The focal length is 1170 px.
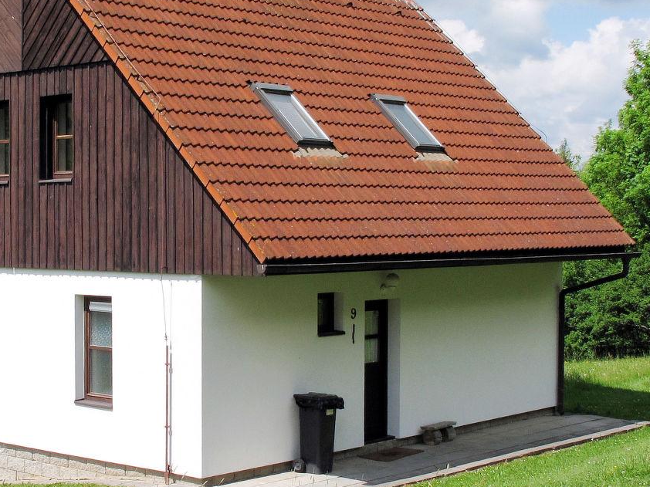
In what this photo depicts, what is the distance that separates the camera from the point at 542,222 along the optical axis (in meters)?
18.3

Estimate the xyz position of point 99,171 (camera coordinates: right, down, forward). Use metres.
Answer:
(-2.89, -0.92, 14.81)

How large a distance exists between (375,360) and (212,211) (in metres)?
4.07

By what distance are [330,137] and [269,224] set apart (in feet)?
8.90

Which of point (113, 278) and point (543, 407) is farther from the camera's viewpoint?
point (543, 407)

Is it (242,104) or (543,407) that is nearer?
(242,104)

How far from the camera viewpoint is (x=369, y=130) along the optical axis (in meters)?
16.8

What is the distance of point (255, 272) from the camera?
12985mm

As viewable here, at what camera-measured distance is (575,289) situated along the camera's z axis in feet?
74.5

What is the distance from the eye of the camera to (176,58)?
15124 millimetres

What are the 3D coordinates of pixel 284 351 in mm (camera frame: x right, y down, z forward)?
(-514, 1337, 14573)

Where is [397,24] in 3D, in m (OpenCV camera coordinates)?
(1.26, -3.87, 20.87)

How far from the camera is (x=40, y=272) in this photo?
1570 centimetres

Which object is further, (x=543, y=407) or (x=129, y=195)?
(x=543, y=407)

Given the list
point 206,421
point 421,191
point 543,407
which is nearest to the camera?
point 206,421

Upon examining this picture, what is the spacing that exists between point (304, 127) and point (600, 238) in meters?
6.02

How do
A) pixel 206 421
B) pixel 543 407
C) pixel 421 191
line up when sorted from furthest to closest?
pixel 543 407 > pixel 421 191 > pixel 206 421

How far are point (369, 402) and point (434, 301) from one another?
1.83 m

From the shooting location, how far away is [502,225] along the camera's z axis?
56.9 ft

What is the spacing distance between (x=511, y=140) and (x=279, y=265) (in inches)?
317

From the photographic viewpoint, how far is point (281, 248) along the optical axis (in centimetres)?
1323

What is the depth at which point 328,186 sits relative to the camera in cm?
1491

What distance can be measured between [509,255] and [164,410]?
18.4 feet
